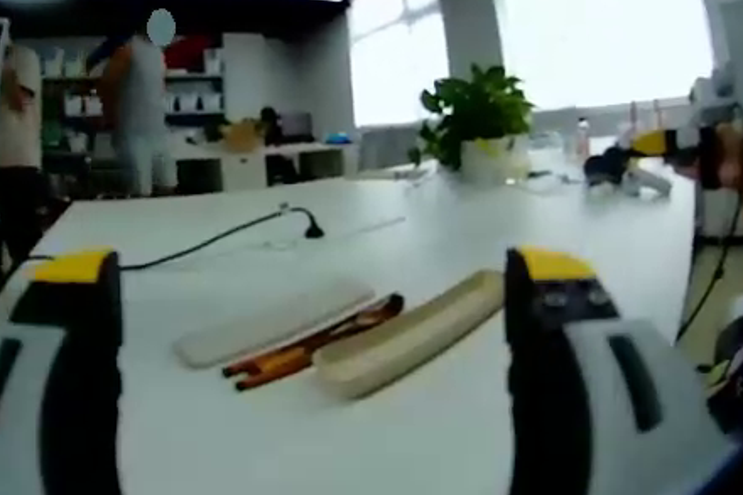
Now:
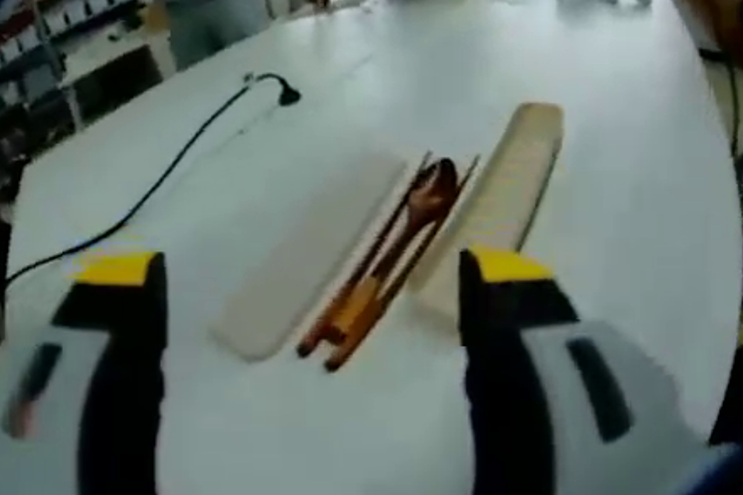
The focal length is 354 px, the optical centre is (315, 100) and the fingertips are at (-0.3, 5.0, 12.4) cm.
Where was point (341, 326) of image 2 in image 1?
[263, 367]
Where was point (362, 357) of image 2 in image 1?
[266, 389]
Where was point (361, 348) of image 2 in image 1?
[268, 385]
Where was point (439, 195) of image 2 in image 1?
[381, 315]
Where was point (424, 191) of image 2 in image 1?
[371, 311]
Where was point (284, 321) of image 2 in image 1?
[227, 355]
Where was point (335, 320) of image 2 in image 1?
[262, 362]
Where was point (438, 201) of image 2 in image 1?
[379, 318]
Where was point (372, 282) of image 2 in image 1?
[301, 351]
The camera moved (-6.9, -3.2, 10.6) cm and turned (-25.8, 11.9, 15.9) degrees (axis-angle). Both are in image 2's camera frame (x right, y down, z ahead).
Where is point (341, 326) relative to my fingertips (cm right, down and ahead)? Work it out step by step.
Match in image 1: (263, 367)
Lens distortion: too large to triangulate
Estimated depth: about 19.4 cm
Right of the camera: about 1.7 cm
Down from the camera: about 14.6 cm
Offset = (right, down, depth) - fingertips = (1.7, 14.6, 19.4) - (-0.3, 5.0, 12.4) = (2.0, 9.6, 7.0) cm
If I closed now, would that point be between the fingertips? no
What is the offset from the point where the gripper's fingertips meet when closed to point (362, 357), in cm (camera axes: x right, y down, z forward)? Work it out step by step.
Match in image 1: (266, 389)
Lens distortion: too large to triangulate
Estimated depth: about 17.5 cm
Right of the camera: about 2.9 cm
Down from the camera: about 15.9 cm
Offset = (right, down, depth) - fingertips = (2.9, 15.9, 17.5) - (-0.3, 5.0, 12.4) = (3.2, 10.9, 5.1) cm
If I closed now, would that point be between the fingertips? no
